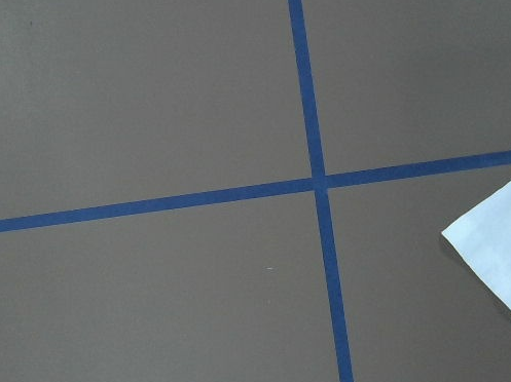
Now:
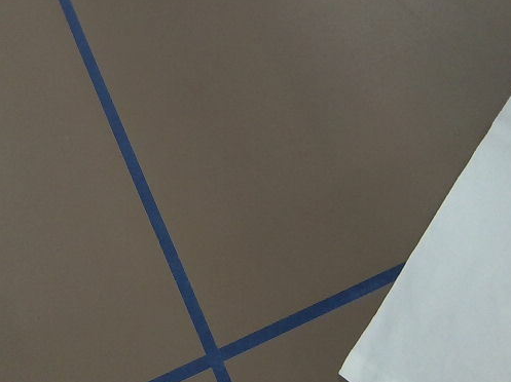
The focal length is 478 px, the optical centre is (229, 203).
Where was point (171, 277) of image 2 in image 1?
[298, 91]
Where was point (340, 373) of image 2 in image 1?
[443, 233]
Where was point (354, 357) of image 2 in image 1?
[463, 222]
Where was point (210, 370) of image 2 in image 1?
[312, 192]
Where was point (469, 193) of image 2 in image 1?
out of view
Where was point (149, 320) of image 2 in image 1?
[264, 128]
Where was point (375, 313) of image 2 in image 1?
[502, 186]
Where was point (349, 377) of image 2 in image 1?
[451, 239]
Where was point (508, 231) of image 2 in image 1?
out of view
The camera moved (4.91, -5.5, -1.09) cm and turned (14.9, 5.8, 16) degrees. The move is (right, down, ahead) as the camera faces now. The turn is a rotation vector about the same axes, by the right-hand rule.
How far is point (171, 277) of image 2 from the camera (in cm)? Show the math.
Match in image 1: (298, 91)
Lens distortion: small
With the camera's turn undone = (298, 91) rotated by (-14.9, -5.8, -16) degrees = (233, 209)
Parallax in y = 209 - 277 = -68 px
Pixels from centre = 209 - 203 = 6 px
Depth = (focal length · move down - pixels from centre · move ahead) / parallax = (478 · (-5.5) - 6 · (-1.09)) / (-68) = (-2629 - (-6.54)) / (-68) = -2622.46 / (-68) = 38.6 cm
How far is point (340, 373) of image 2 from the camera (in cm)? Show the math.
Match in image 1: (443, 233)
Lens distortion: small
With the camera's turn undone = (443, 233) rotated by (-14.9, -5.8, -16) degrees = (411, 303)
Parallax in x = 411 - 340 = 71 px
Pixels from centre = 411 - 229 = 182 px
Depth = (focal length · move right - pixels from centre · move ahead) / parallax = (478 · 4.91 - 182 · (-1.09)) / 71 = (2346.98 - (-198.38)) / 71 = 2545.36 / 71 = 35.9 cm
